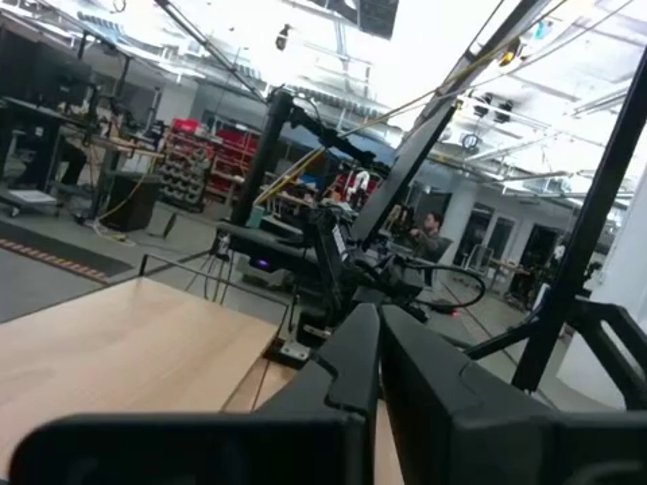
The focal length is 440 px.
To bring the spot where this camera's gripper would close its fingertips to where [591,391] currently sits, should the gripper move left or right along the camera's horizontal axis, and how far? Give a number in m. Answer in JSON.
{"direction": "right", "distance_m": 1.901}

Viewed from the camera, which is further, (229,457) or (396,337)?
(396,337)

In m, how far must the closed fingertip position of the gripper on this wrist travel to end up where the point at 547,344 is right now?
0.785

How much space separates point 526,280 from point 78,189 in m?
4.332

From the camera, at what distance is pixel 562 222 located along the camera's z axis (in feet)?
14.190

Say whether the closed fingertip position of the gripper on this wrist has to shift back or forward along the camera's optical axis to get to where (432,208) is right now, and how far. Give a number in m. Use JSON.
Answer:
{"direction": "forward", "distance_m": 4.205}

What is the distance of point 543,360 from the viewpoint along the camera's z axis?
2.534ft

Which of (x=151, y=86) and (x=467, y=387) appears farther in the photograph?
(x=151, y=86)

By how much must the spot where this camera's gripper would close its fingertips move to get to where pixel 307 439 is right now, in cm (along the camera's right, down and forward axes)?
(-1.5, -0.4, -7.4)

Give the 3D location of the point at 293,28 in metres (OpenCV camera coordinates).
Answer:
(-0.321, -2.289, 4.693)

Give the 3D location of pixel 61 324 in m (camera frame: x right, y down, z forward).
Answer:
(-0.249, 0.078, 0.420)

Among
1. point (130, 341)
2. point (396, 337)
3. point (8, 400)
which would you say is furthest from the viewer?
point (130, 341)

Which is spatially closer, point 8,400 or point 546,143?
point 8,400

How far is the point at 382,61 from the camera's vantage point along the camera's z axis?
15.224ft

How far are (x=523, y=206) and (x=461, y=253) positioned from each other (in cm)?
78.7

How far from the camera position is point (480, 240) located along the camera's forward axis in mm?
4432

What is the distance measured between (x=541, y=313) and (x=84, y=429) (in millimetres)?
850

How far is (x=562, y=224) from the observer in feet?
14.184

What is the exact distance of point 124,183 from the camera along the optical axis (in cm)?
398.9

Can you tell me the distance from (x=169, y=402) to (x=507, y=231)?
14.830 feet

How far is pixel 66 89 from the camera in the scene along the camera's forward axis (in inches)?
153.22

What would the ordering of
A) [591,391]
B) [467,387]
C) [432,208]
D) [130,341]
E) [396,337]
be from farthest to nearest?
[432,208] > [591,391] > [130,341] > [396,337] > [467,387]

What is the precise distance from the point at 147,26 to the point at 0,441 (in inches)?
211.71

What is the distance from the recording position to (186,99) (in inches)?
192.39

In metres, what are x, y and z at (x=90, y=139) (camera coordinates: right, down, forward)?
(-2.042, -0.907, 3.899)

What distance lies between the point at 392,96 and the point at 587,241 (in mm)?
4276

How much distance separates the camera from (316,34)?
15.334 ft
